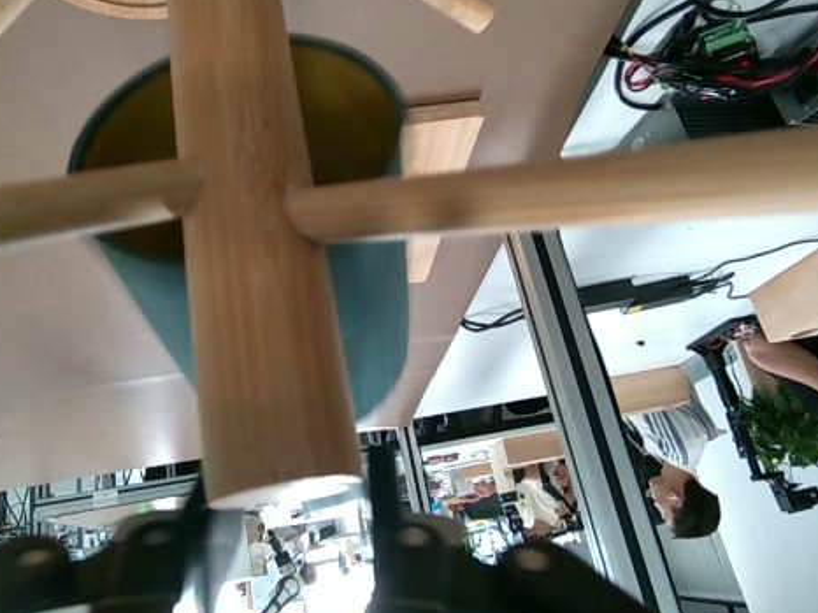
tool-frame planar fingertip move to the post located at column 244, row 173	6 millimeters to the left, then 80 millimeters up
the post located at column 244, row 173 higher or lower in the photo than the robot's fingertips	higher
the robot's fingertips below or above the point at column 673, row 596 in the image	above
